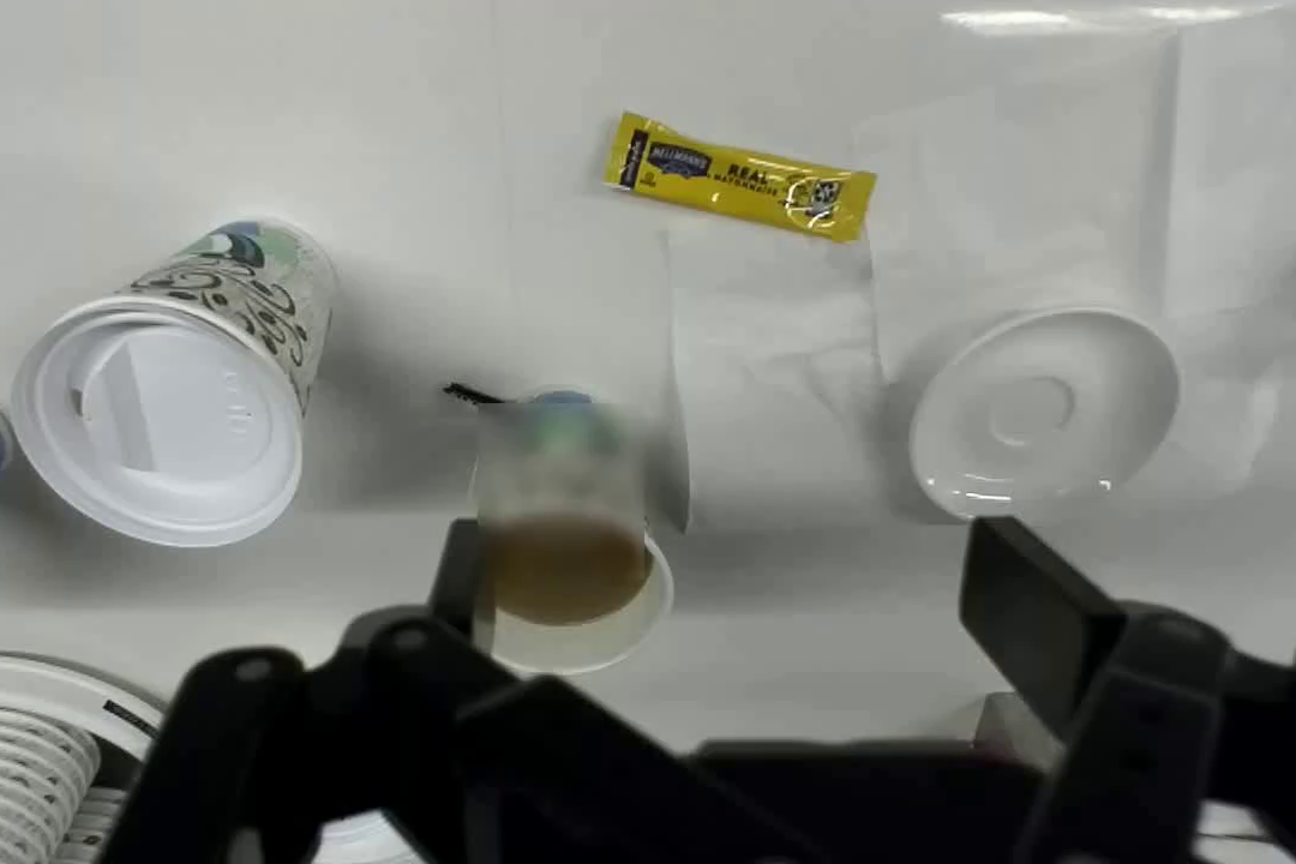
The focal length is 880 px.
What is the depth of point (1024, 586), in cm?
13.8
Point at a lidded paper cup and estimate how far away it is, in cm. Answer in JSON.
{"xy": [191, 420], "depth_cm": 29.8}
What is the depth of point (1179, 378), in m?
0.400
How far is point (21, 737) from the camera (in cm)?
48.3
